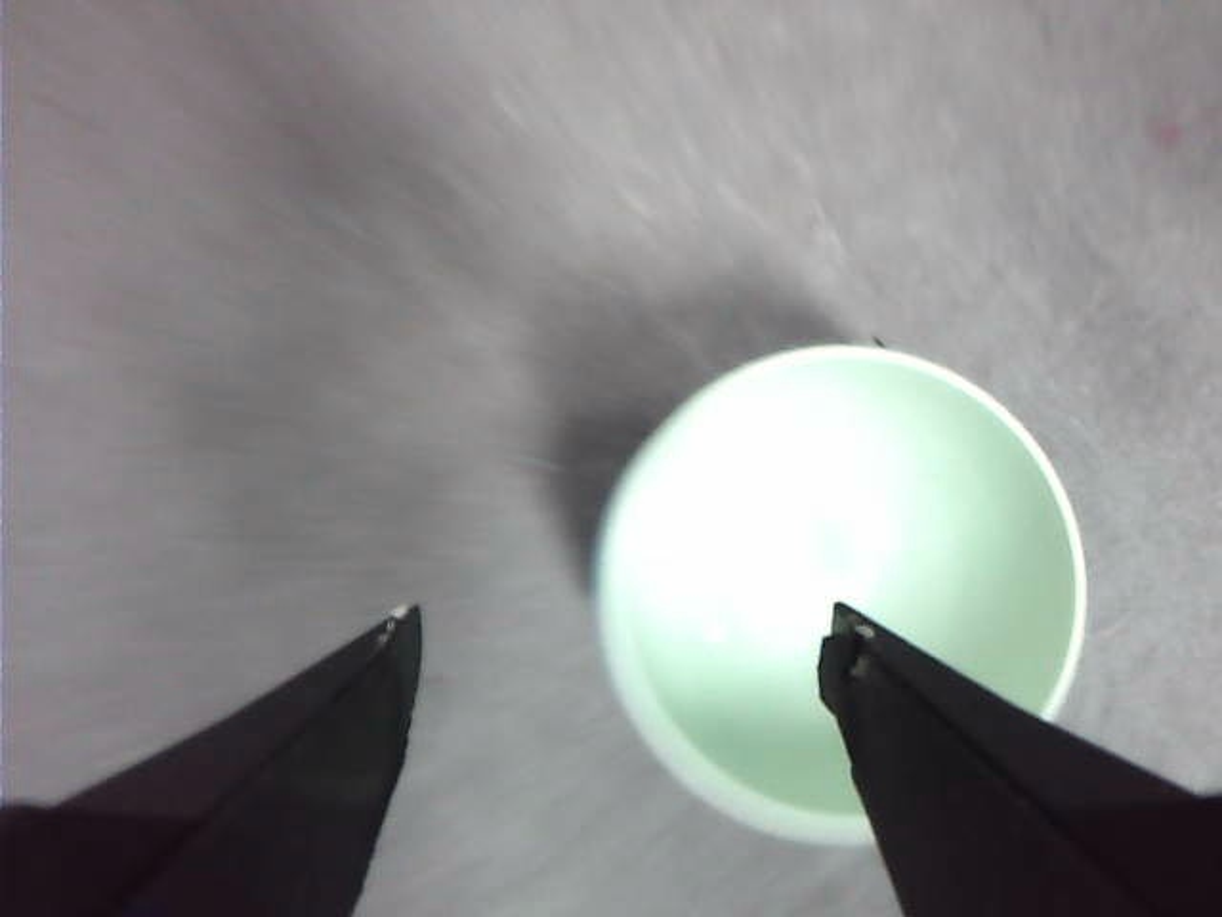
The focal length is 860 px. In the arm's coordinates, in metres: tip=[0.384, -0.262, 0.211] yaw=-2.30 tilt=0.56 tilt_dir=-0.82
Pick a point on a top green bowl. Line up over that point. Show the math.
Top green bowl: at (841, 575)
Going straight down, the gripper lands at: (594, 637)
Error right in the image: about 0.095 m
Error up in the image: about 0.023 m
Image right, in the arm's axes = (cos(yaw), sin(yaw)) = (cos(-2.30), sin(-2.30)) = (-0.666, -0.746)
Image up, in the arm's axes = (-sin(yaw), cos(yaw)) = (0.746, -0.666)
Move = error right * image right + error up * image up = 0.095 * (-0.666, -0.746) + 0.023 * (0.746, -0.666) = (-0.046, -0.086) m
Target = tip + move = (0.384, -0.262) + (-0.046, -0.086) = (0.338, -0.348) m
Length of the move = sqrt((-0.046)^2 + (-0.086)^2) = 0.098 m
Lined up to begin with (within 0.02 m)? 0.098 >= 0.02, so no
